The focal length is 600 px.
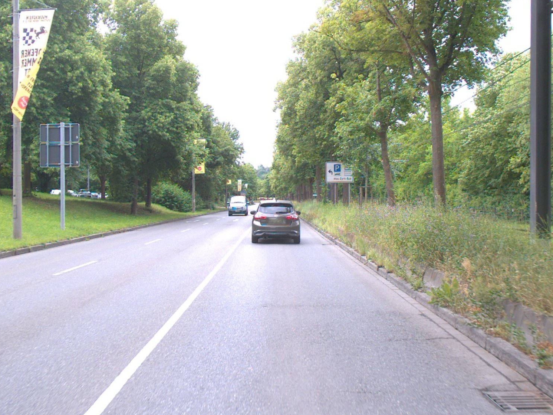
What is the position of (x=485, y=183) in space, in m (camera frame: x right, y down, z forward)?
(19.64, -2.19, 55.89)

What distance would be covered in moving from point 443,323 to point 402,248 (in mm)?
4817

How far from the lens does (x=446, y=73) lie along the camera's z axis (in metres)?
18.8

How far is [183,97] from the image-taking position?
45.3 metres

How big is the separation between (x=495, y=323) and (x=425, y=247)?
435cm

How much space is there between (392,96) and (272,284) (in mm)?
14329

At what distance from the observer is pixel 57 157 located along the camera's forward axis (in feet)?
87.1

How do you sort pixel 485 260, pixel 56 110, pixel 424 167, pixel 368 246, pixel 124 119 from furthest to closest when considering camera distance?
pixel 424 167
pixel 124 119
pixel 56 110
pixel 368 246
pixel 485 260

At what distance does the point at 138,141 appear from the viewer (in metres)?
42.8

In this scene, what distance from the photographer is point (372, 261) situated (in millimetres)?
14125

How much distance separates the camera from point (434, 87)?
1719 centimetres

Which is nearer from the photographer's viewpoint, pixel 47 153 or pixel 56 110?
pixel 47 153

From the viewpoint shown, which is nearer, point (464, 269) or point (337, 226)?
point (464, 269)

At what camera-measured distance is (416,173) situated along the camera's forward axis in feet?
253

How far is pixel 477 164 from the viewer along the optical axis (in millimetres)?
58553

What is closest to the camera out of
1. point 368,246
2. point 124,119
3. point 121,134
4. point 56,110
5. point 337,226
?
point 368,246

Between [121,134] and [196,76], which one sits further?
[196,76]

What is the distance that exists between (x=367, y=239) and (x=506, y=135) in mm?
37011

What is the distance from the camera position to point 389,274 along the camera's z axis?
472 inches

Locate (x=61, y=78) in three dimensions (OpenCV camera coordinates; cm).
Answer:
(-1181, -676, 3291)

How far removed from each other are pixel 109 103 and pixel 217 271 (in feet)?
88.0

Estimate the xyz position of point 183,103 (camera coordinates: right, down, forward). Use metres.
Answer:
(-6.88, -7.30, 44.07)

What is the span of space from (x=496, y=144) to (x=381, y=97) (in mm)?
26396
